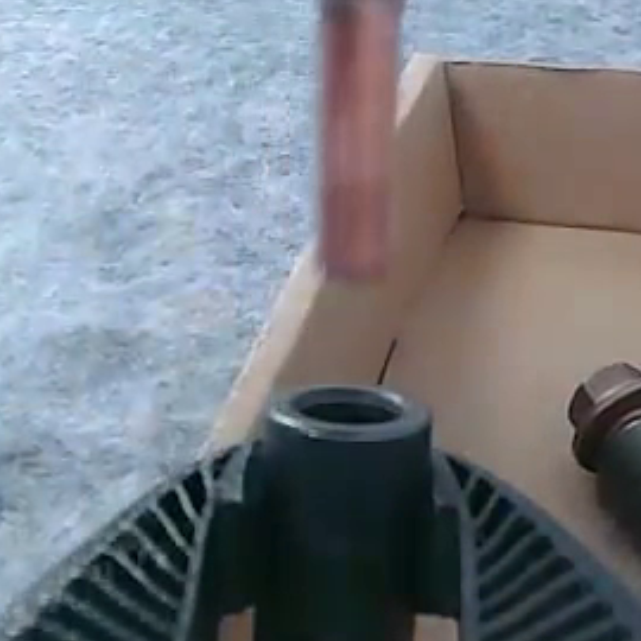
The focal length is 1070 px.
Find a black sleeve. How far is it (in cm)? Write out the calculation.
Position in the image: (343, 585)
Endpoints: (250, 556), (433, 556)
Apparent span = 433 - 250 = 183 px
True span: about 2.0 cm
Distance = focal length * true span / apparent span = 1070 * 2.0 / 183 = 11.7 cm
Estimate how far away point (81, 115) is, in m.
0.292
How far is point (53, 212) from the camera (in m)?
0.257
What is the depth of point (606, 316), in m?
0.214
